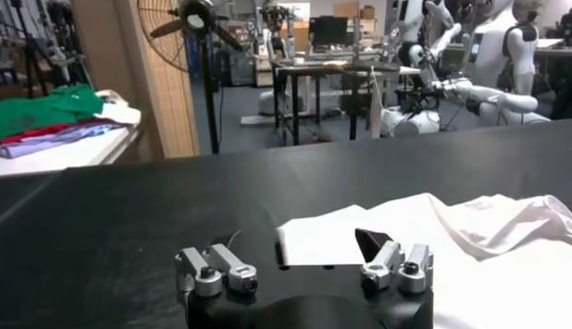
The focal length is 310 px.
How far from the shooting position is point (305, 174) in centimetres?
52.1

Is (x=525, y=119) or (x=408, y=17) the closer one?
(x=525, y=119)

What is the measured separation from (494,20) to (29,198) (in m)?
2.146

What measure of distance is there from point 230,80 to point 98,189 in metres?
6.083

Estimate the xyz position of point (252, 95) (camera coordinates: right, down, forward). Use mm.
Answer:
(-566, -1168, 5198)

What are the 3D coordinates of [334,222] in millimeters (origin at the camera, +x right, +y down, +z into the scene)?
(58, 69, 366)

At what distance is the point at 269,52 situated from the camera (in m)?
3.973

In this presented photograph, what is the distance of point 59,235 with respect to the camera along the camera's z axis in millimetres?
388

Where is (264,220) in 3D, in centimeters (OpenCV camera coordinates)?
(-2.8, 7.3, 40.4)

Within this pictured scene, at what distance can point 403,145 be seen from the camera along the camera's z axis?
0.627m

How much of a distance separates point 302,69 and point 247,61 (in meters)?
4.112

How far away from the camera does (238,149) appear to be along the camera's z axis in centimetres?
291.7

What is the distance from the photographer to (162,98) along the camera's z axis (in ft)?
5.708

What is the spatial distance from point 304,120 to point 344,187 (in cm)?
332.4

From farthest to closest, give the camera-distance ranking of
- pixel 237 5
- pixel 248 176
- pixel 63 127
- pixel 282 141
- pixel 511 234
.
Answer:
pixel 237 5 → pixel 282 141 → pixel 63 127 → pixel 248 176 → pixel 511 234

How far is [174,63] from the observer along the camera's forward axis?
158.2 cm

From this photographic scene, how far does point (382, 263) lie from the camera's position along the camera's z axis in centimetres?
17.8

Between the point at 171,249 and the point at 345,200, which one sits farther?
the point at 345,200

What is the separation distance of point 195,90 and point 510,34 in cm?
500.7

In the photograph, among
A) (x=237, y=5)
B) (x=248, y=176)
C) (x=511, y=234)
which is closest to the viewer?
(x=511, y=234)

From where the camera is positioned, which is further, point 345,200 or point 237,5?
point 237,5

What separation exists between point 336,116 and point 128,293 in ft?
12.254

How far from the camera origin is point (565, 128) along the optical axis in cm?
68.7
